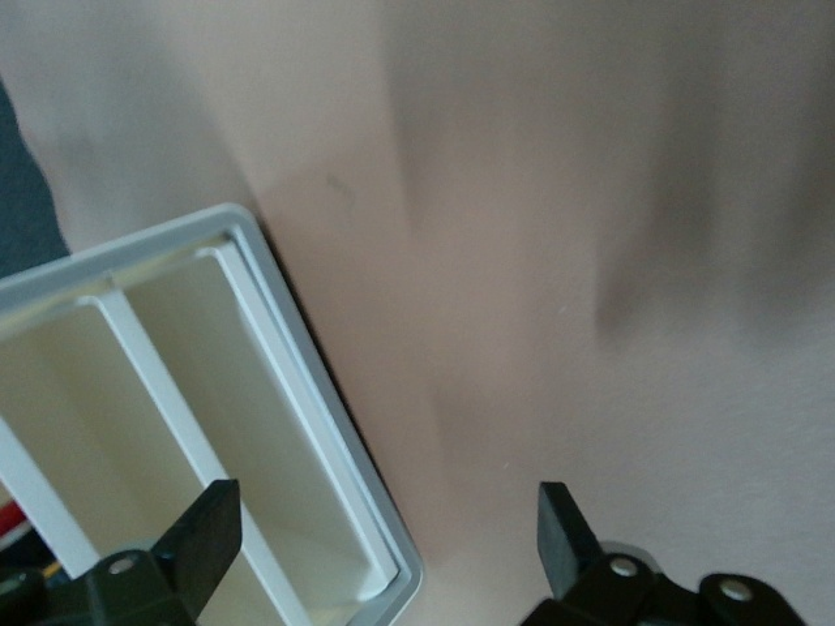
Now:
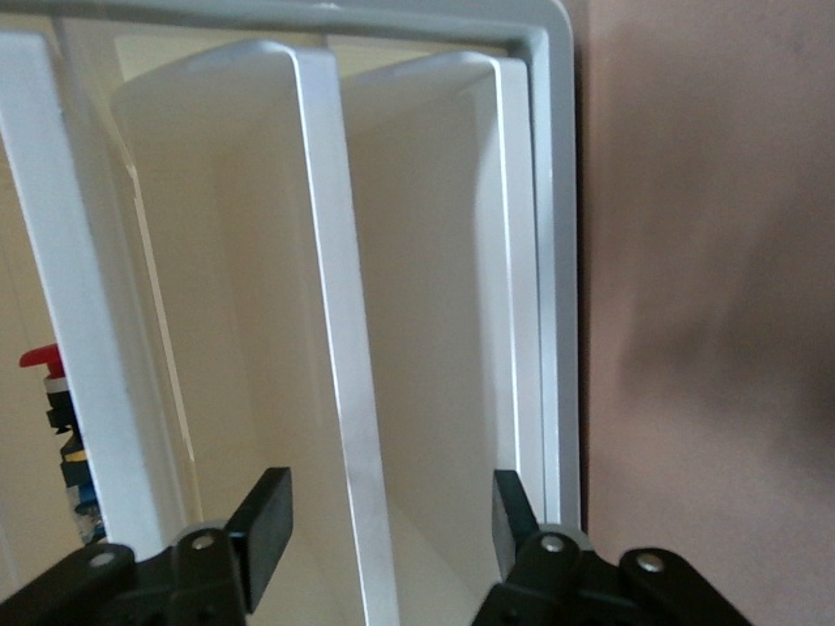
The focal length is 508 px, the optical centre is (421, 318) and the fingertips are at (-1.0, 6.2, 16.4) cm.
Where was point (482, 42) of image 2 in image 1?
[204, 241]
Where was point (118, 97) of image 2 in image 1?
out of view
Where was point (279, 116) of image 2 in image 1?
[96, 327]
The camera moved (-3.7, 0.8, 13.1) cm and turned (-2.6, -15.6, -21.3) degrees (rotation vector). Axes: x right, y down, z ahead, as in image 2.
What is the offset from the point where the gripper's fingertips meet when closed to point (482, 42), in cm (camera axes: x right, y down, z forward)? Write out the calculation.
Match in image 1: (204, 241)
Lens distortion: small
With the camera's turn undone = (204, 241) rotated by (2.6, 15.6, 21.3) degrees = (393, 178)
Parallax in y = 178 − 42 = 136 px
Pixels from centre = 178 − 318 = -140 px
Depth = (focal length × move down − pixels from centre × move ahead) / parallax = (508 × 0.8 − (-140) × 13.1) / 136 = (406.4 − (-1834)) / 136 = 2240.4 / 136 = 16.5 cm
Right of the camera = (x − centre x) × depth / focal length = (482 − 421) × 16.5 / 508 = 2.0 cm
Down from the camera = (y − centre y) × depth / focal length = (42 − 318) × 16.5 / 508 = -9.0 cm
From the fingertips = (right, down, depth) − fingertips = (2.0, -9.0, 16.5) − (-1.0, 6.2, 16.4) = (3.0, -15.2, 0.1) cm
Between the fingers? no
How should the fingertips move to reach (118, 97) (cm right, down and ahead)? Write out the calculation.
Match in image 1: out of view, so can't triangulate
Estimated depth ≈ 15.7 cm
Right of the camera ≈ -9.5 cm
Down from the camera ≈ -6.9 cm
From the fingertips = (right, down, depth) − fingertips = (-9.5, -6.9, 15.7) − (-1.0, 6.2, 16.4) = (-8.5, -13.1, -0.7) cm
Between the fingers? no
